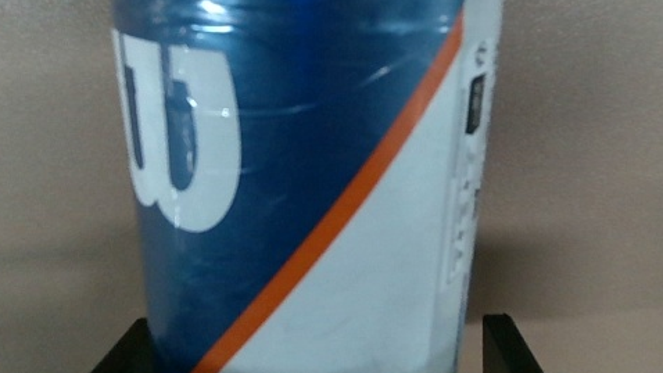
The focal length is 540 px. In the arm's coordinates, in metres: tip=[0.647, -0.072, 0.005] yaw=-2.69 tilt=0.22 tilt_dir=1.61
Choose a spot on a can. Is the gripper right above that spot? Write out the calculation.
Can: at (307, 40)
Going straight down, the gripper lands at: (327, 319)
Error right in the picture ≈ 0.007 m (as if seen from straight overhead; perspective puts the point's pixel left of the landing spot)
Error up in the picture ≈ 0.094 m
Picture right, in the arm's axes = (cos(yaw), sin(yaw)) = (cos(-2.69), sin(-2.69)) = (-0.900, -0.436)
Picture up, in the arm's axes = (-sin(yaw), cos(yaw)) = (0.436, -0.900)
Move = error right · picture right + error up · picture up = 0.007 · (-0.900, -0.436) + 0.094 · (0.436, -0.900) = (0.035, -0.088) m
Goal = tip + move = (0.647, -0.072) + (0.035, -0.088) = (0.682, -0.160) m
Length of the move = √(0.035² + (-0.088)²) = 0.095 m
Lined up (within 0.02 m)? 0.095 ≥ 0.02, so no
